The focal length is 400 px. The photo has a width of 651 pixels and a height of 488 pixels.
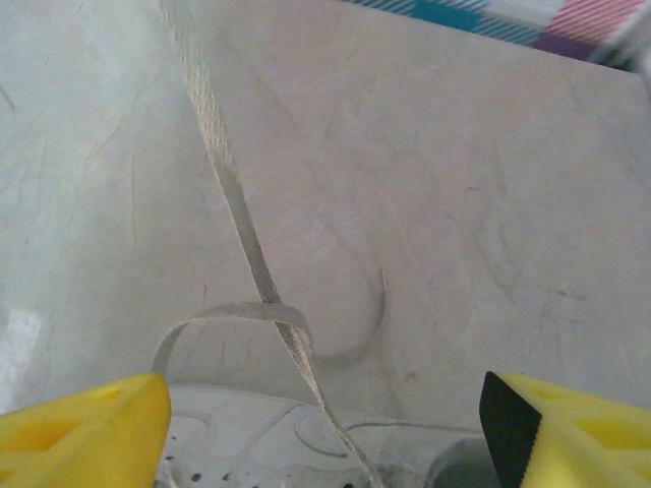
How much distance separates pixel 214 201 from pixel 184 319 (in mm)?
91

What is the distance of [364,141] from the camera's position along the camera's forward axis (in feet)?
1.161

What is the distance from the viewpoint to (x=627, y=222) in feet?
1.250

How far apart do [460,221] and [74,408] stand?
31.6cm

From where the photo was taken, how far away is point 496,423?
88 mm

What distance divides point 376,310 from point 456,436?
0.120 m

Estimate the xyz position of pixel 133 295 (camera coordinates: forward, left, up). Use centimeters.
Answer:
(25.7, 12.1, -3.2)

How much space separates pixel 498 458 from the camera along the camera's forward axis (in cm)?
8.7

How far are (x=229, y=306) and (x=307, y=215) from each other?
0.093m

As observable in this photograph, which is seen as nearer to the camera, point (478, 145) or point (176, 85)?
point (176, 85)

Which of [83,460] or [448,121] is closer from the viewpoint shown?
[83,460]

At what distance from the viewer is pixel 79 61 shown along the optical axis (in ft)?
1.070

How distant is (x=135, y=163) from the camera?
0.297m

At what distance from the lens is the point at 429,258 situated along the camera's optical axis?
316 millimetres

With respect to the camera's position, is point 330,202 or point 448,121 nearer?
point 330,202

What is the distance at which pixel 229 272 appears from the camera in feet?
0.908

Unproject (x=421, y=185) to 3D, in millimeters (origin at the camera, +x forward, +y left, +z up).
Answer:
(346, -87, 52)
